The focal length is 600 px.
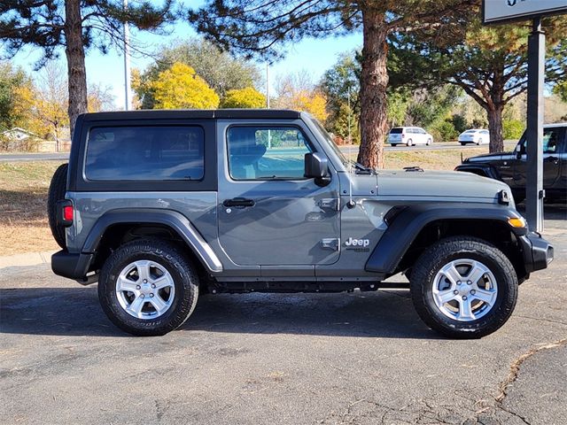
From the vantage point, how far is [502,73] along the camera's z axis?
76.8 feet

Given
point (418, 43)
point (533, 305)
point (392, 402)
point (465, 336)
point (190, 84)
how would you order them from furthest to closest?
point (190, 84) → point (418, 43) → point (533, 305) → point (465, 336) → point (392, 402)

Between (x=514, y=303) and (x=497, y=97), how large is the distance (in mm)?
21010

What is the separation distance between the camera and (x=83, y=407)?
3.96 metres

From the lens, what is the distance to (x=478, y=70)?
23.1 metres

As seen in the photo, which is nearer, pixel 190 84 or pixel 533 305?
pixel 533 305

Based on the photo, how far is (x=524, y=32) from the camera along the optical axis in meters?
14.7

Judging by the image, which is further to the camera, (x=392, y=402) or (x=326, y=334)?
(x=326, y=334)

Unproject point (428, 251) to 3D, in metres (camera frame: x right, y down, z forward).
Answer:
(1.26, 0.34, 5.23)

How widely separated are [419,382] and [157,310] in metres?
2.42

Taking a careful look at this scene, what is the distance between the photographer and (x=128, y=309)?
5.41 meters

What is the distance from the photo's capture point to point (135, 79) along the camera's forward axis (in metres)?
63.3

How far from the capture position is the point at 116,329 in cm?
569

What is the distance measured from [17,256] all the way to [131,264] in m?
5.01

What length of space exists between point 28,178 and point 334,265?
16.2 meters

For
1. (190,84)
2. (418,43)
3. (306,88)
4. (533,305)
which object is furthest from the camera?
(306,88)

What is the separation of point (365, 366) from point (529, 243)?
1850 mm

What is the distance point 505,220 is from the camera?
5.08 m

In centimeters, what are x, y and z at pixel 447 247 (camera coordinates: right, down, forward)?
(141, 30, 515)

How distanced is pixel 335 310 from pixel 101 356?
2420 millimetres

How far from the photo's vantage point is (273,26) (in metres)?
14.0

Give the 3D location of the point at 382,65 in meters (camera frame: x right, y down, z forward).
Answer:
(2.10, -3.12, 12.74)
